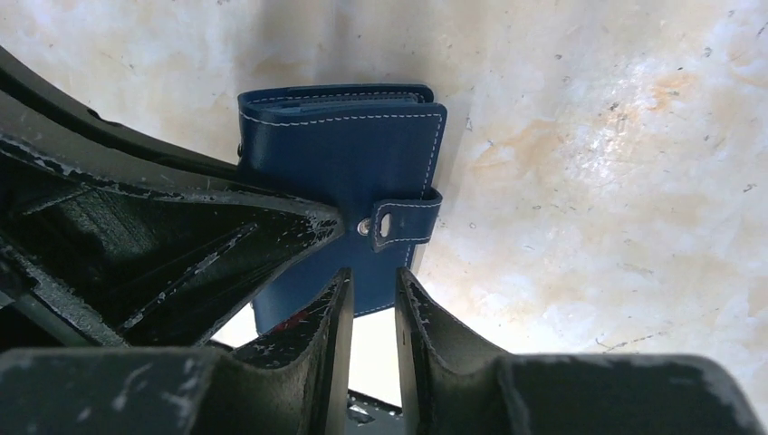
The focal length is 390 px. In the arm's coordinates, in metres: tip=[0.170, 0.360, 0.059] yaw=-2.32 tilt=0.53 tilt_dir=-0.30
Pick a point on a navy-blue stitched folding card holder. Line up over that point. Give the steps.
Navy-blue stitched folding card holder: pixel (340, 145)
Spot straight below the gripper: (386, 249)
Offset right in the picture ≈ -0.012 m
Offset up in the picture ≈ 0.048 m
Picture right, in the arm's axes = (cos(yaw), sin(yaw)) = (cos(-2.32), sin(-2.32)) = (-0.681, -0.732)
Picture up, in the arm's axes = (-sin(yaw), cos(yaw)) = (0.732, -0.681)
Move = offset right · picture right + offset up · picture up = -0.012 · (-0.681, -0.732) + 0.048 · (0.732, -0.681) = (0.043, -0.024) m
Goal = tip + move = (0.170, 0.360) + (0.043, -0.024) = (0.213, 0.336) m
Distance to move = √(0.043² + (-0.024)²) = 0.049 m
Lined up to begin with (within 0.02 m)? 0.049 ≥ 0.02, so no
